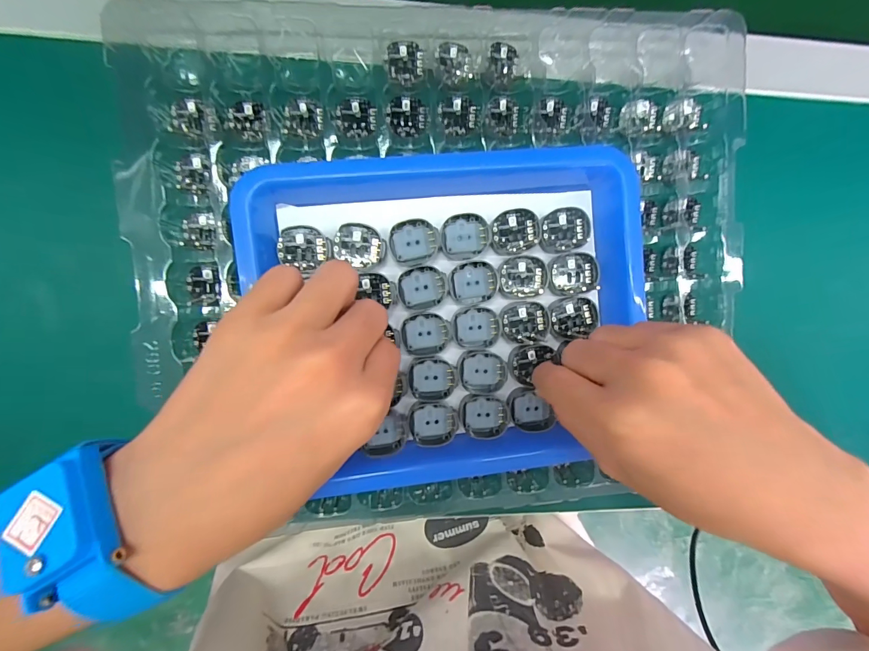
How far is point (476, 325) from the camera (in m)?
0.228
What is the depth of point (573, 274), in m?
0.230
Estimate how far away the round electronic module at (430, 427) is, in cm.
23.0
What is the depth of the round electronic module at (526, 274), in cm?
22.9
